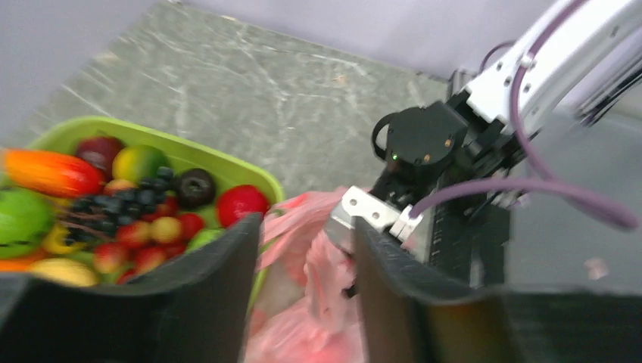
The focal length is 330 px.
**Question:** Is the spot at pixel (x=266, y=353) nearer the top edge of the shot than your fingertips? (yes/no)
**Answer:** no

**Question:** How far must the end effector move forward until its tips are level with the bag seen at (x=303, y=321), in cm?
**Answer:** about 2.6 cm

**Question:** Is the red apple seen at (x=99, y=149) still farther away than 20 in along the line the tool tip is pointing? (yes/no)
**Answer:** no

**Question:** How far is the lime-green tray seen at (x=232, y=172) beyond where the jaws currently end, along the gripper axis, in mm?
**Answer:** about 232 mm

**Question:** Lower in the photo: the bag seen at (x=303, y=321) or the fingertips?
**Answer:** the bag seen at (x=303, y=321)

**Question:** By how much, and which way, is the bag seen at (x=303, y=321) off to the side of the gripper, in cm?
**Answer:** left: 1.2 cm

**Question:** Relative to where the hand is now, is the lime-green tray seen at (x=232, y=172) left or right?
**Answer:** left

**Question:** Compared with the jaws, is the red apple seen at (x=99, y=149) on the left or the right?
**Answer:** left

